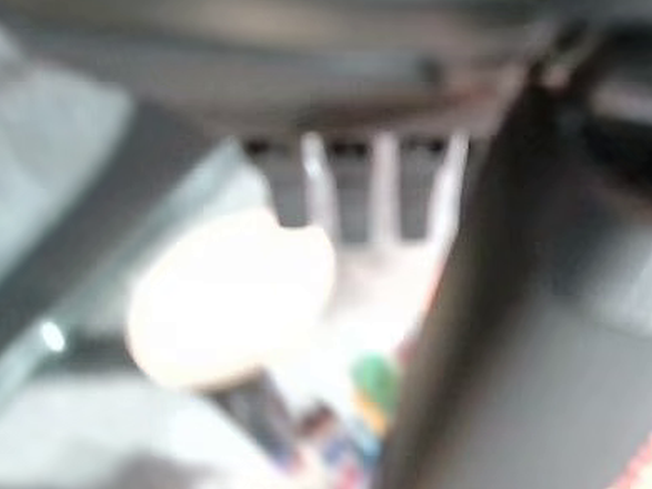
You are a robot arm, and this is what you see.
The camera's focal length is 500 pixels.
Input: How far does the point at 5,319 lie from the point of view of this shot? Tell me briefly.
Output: Maybe 37.7 cm.
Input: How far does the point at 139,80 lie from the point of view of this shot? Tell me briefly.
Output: Maybe 6.9 cm.
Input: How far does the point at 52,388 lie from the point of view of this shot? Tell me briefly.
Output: Maybe 43.7 cm.
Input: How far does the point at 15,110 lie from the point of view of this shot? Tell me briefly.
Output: Maybe 31.4 cm.
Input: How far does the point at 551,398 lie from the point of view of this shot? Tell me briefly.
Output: Maybe 6.1 cm.
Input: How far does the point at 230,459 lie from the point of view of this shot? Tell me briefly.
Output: Maybe 66.8 cm.
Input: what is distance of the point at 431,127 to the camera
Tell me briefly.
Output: 8.6 cm, roughly.
